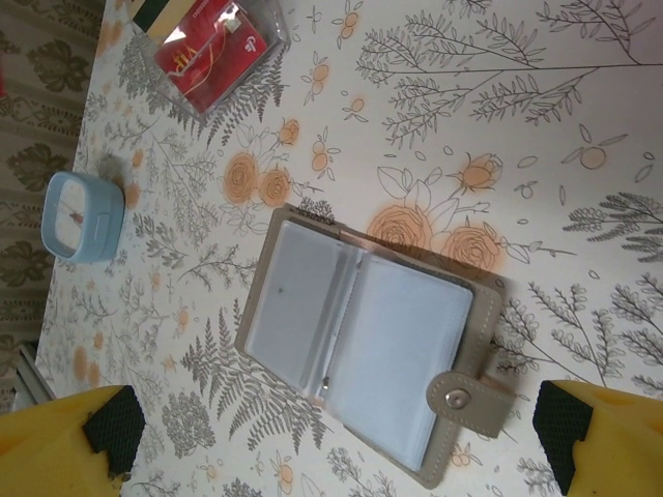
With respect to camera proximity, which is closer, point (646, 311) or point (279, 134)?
point (646, 311)

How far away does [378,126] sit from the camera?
9.28 inches

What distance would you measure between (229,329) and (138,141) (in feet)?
0.80

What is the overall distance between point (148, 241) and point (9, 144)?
0.32 metres

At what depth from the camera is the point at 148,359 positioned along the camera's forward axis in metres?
0.37

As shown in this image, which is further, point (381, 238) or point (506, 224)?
point (381, 238)

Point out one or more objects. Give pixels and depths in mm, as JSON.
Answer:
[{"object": "card holder", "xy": [363, 353], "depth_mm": 215}]

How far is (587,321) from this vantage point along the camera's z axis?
0.538 ft

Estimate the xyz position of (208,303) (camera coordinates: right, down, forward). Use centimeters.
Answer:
(-10.0, 4.4, 32.2)

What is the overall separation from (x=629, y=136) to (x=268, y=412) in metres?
0.25

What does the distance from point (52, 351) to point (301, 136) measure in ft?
1.56

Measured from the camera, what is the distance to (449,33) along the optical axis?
0.21 metres

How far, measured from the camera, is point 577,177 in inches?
6.72

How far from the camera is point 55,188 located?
17.04 inches

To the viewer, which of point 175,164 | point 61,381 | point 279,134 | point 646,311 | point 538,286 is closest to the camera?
point 646,311

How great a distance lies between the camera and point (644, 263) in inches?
6.07

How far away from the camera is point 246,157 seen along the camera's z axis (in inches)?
12.16

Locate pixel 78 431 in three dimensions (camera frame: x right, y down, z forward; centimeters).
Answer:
(-4.6, 3.3, 7.2)
